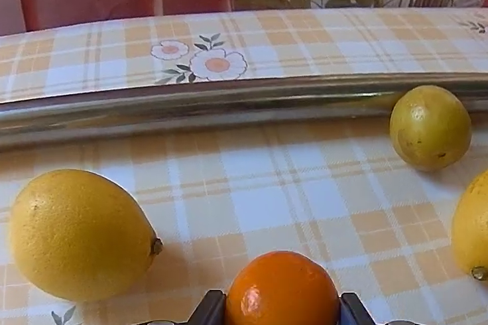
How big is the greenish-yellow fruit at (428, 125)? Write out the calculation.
True size: about 4.7 cm
Endpoints: (410, 90), (449, 165)
Apparent size = sqrt((449 - 410)^2 + (165 - 90)^2) = 85 px
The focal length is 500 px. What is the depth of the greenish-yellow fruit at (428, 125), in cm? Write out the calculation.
Distance from the camera = focal length * true size / apparent size = 500 * 4.7 / 85 = 27.6 cm
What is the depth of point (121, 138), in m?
0.275
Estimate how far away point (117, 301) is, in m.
0.211
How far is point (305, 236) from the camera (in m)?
0.245
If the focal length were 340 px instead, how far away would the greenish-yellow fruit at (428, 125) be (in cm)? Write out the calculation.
Distance from the camera = focal length * true size / apparent size = 340 * 4.7 / 85 = 18.8 cm
